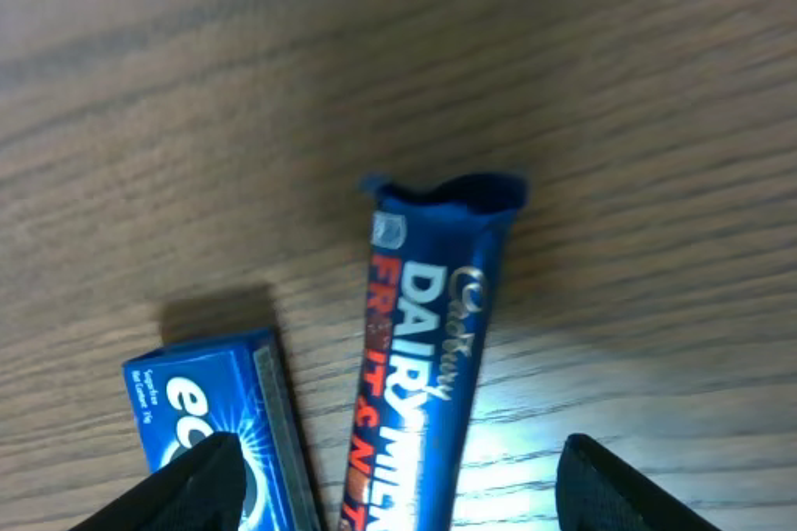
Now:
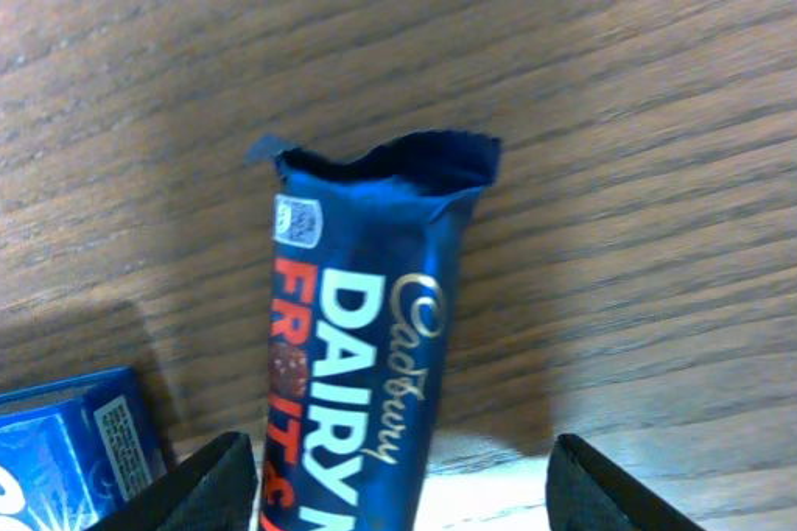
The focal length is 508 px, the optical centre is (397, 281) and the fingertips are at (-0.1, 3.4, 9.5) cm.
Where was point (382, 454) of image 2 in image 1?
[439, 393]
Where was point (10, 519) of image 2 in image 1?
[198, 419]
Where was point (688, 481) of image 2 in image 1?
[684, 441]
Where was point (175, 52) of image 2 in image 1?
[315, 115]
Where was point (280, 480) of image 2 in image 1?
[368, 408]
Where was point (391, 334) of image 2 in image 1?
[448, 307]
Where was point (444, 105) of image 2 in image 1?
[498, 152]
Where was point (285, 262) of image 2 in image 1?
[379, 257]
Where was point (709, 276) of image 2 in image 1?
[697, 281]
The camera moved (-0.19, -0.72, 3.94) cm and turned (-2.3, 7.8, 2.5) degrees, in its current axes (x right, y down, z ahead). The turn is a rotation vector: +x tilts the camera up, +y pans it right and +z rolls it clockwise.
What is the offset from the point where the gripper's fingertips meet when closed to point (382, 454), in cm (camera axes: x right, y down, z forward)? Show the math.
Same point in image 1: (439, 393)
Lens distortion: small
Corrected for the turn = (439, 393) rotated by (2.3, -7.8, -2.5) degrees = (374, 371)
Shift in y = 371 - 454 = -83 px
Pixels from centre = 371 - 281 = 90 px
Depth = (focal length × move down - pixels from centre × move ahead) / shift = (508 × (-0.72) - 90 × 3.94) / (-83) = (-365.76 - 354.6) / (-83) = -720.36 / (-83) = 8.7 cm
Right of the camera = (x - centre x) × depth / focal length = (382 - 397) × 8.7 / 508 = -0.3 cm
Down from the camera = (y - centre y) × depth / focal length = (454 - 281) × 8.7 / 508 = 3.0 cm
Offset = (right, down, depth) - fingertips = (-0.3, 3.0, 8.7) - (-0.1, 3.4, 9.5) = (-0.2, -0.4, -0.8) cm
Between the fingers? yes
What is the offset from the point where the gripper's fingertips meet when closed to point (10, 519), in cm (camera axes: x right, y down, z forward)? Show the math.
Same point in image 1: (198, 419)
Lens distortion: small
Corrected for the turn = (198, 419) rotated by (2.3, -7.8, -2.5) degrees = (122, 416)
Shift in x = 122 - 10 = 112 px
Pixels from centre = 122 - 397 = -275 px
Depth = (focal length × move right - pixels from centre × move ahead) / shift = (508 × (-0.19) - (-275) × 3.94) / 112 = (-96.52 - (-1083.5)) / 112 = 986.98 / 112 = 8.8 cm
Right of the camera = (x - centre x) × depth / focal length = (10 - 397) × 8.8 / 508 = -6.7 cm
Down from the camera = (y - centre y) × depth / focal length = (519 - 281) × 8.8 / 508 = 4.1 cm
Offset = (right, down, depth) - fingertips = (-6.7, 4.1, 8.8) - (-0.1, 3.4, 9.5) = (-6.6, 0.7, -0.7) cm
Between the fingers? no
